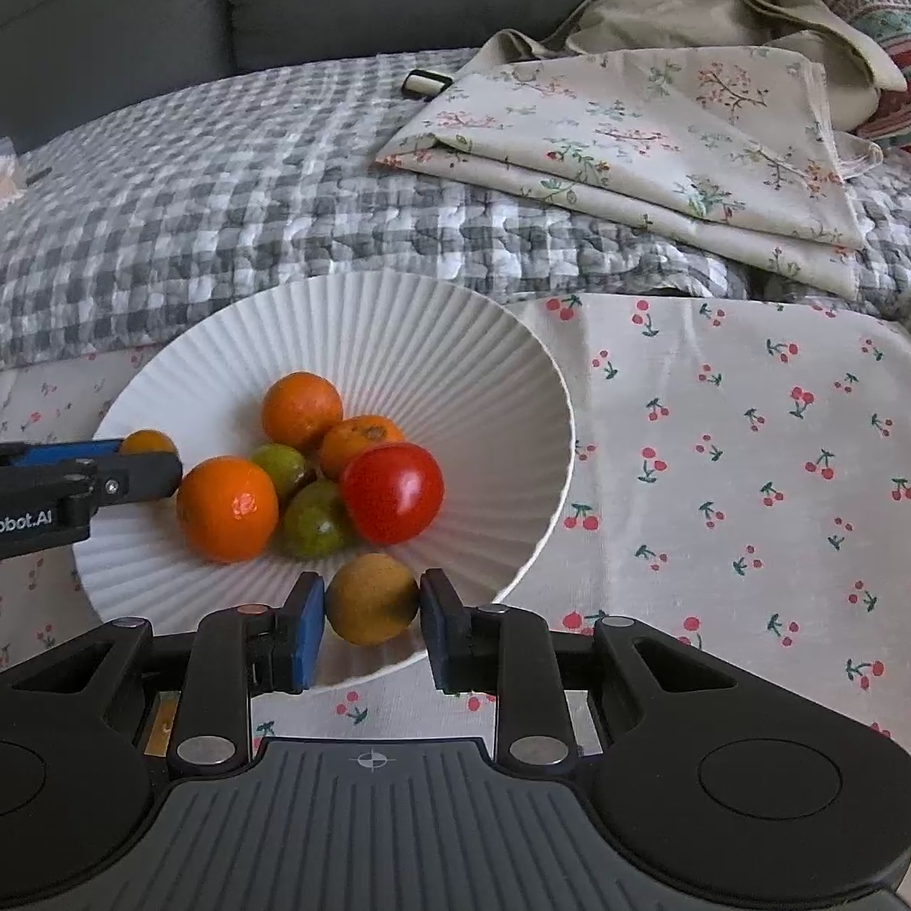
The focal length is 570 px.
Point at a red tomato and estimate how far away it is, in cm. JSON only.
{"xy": [392, 486], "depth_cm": 19.7}
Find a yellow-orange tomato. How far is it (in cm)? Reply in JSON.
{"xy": [354, 434], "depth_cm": 22.9}
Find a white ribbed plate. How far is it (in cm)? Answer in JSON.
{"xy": [421, 352], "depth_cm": 26.4}
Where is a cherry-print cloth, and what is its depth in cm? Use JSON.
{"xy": [776, 490], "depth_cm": 19.7}
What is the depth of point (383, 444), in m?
0.21
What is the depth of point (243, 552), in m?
0.21
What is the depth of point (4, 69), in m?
0.69
